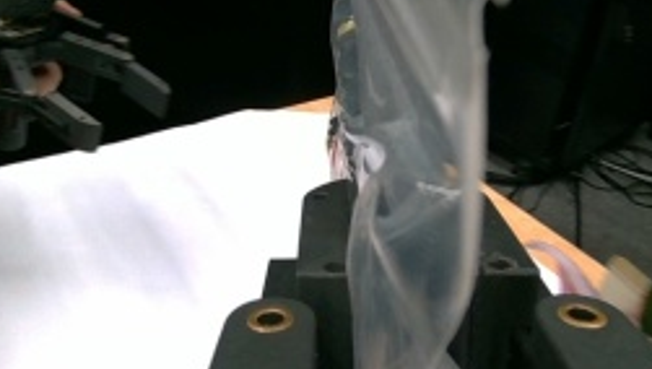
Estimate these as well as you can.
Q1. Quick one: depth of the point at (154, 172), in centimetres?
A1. 64.1 cm

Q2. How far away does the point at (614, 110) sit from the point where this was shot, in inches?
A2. 72.9 in

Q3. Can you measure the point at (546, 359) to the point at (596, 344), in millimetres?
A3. 6 mm

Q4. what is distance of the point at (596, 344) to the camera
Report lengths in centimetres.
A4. 6.6 cm

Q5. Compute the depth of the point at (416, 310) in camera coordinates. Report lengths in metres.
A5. 0.077 m

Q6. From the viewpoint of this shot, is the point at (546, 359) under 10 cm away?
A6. yep

